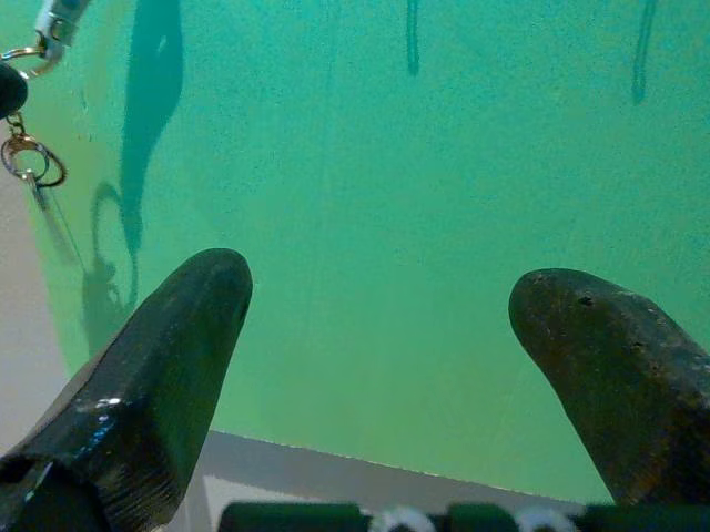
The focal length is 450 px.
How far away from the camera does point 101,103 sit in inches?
8.34

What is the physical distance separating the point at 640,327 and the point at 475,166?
142mm

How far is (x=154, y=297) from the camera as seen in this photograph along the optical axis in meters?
0.08

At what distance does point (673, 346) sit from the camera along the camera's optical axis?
0.212 feet

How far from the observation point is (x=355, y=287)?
9.38 inches

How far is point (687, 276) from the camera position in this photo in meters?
0.21

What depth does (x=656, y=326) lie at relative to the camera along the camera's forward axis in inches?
2.70

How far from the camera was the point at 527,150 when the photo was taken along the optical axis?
0.19 m

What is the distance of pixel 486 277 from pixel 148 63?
187 millimetres

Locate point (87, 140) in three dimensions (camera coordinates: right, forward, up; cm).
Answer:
(-13.3, 22.2, 6.0)

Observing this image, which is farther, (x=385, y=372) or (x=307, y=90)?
(x=385, y=372)

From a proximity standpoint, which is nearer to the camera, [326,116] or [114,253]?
[326,116]

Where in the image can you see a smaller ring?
(33, 160)

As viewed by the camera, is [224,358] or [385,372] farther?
[385,372]

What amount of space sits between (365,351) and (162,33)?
186 mm

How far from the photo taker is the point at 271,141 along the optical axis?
20.8 cm

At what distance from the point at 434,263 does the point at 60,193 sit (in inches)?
7.87

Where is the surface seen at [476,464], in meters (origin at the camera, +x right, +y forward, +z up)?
(0.078, 0.287, -0.131)
